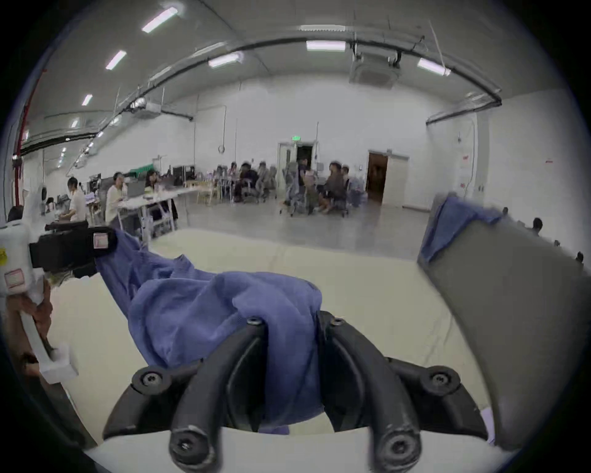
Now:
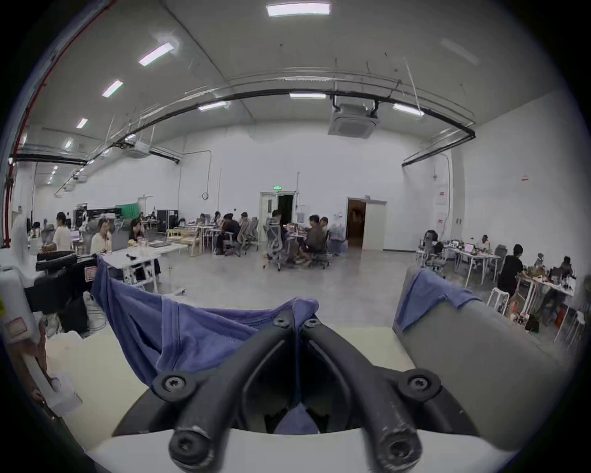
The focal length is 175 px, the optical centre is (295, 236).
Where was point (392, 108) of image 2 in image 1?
[416, 66]
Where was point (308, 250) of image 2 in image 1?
[328, 196]
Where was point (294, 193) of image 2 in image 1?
[314, 143]
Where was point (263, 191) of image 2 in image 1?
[281, 141]
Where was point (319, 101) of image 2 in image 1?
[339, 53]
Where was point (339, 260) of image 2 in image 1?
[359, 210]
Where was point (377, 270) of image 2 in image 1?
[396, 223]
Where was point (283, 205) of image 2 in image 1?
[302, 156]
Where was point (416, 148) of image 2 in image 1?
[441, 107]
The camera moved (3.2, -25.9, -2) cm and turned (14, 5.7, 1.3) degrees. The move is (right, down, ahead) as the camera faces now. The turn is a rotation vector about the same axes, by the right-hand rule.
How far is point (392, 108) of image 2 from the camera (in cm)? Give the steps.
Match in image 1: (416, 66)
Lens distortion: too large to triangulate
Depth ≈ 439.9 cm
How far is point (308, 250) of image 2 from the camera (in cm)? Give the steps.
Match in image 1: (328, 196)
Lens distortion: small
Without the rotation = (328, 196) rotated by (-14, -5.7, -1.3) degrees = (309, 239)
Parallax in y = 239 − 250 = -11 px
Pixels from centre = 239 − 236 = 3 px
Depth = (focal length × move down − pixels from centre × move ahead) ÷ parallax = (175 × (-25.9) − 3 × (-2)) ÷ (-11) = (-4532.5 − (-6)) ÷ (-11) = -4526.5 ÷ (-11) = 411.5 cm
